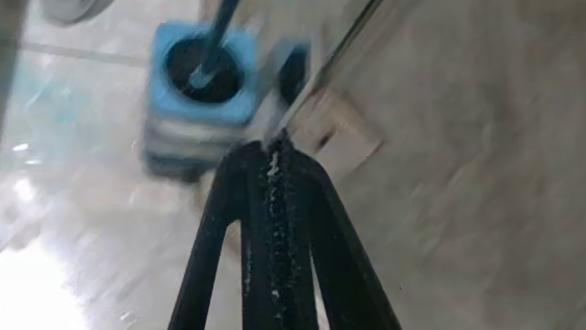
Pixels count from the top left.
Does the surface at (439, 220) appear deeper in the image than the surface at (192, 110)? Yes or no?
Yes.
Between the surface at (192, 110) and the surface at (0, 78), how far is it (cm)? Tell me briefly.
Close to 28.4 cm.
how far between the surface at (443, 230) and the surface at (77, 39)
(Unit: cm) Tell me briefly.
Just about 48.5 cm.
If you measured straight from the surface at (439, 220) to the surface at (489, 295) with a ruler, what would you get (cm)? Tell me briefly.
Estimated: 10.0 cm.
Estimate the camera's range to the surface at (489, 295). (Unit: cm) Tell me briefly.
Around 77.8 cm.
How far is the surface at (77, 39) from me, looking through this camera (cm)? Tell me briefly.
Close to 80.6 cm.
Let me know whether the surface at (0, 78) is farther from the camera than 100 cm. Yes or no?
No.
